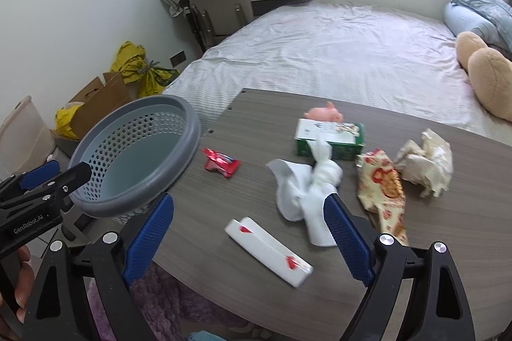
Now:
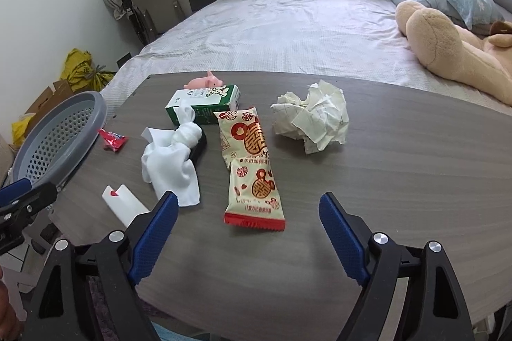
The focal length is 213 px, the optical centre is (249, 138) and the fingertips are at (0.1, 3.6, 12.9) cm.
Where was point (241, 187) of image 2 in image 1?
[386, 229]
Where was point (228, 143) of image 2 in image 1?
[368, 185]
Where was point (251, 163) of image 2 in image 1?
[394, 207]
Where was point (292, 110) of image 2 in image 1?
[426, 164]
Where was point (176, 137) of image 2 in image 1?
[323, 177]
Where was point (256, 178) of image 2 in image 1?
[398, 221]
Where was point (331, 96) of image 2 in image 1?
[441, 148]
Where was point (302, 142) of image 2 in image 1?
[421, 188]
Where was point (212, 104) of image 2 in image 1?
[347, 143]
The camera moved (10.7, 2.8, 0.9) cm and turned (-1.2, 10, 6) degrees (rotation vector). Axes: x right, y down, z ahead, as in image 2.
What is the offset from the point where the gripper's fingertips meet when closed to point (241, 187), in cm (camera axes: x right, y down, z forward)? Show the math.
Same point in image 1: (386, 229)
Lens distortion: too large to triangulate
Depth by eye ~ 15.7 cm
Right of the camera = (x - centre x) * depth / focal length = (241 - 249) * 15.7 / 213 = -0.6 cm
Down from the camera = (y - centre y) * depth / focal length = (187 - 138) * 15.7 / 213 = 3.6 cm
Offset = (right, down, depth) - fingertips = (-0.6, 3.6, 15.7) - (0.1, 3.6, 12.9) = (-0.7, 0.0, 2.8) cm
Would closing now pinch that exact spot? no
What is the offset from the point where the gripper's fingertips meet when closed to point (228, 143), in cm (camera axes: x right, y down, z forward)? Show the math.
Same point in image 1: (368, 185)
Lens distortion: too large to triangulate
Depth by eye ~ 19.5 cm
Right of the camera = (x - centre x) * depth / focal length = (228 - 249) * 19.5 / 213 = -1.9 cm
Down from the camera = (y - centre y) * depth / focal length = (143 - 138) * 19.5 / 213 = 0.5 cm
Offset = (right, down, depth) - fingertips = (-1.9, 0.5, 19.5) - (0.1, 3.6, 12.9) = (-2.0, -3.1, 6.6) cm
Would closing now pinch that exact spot? no
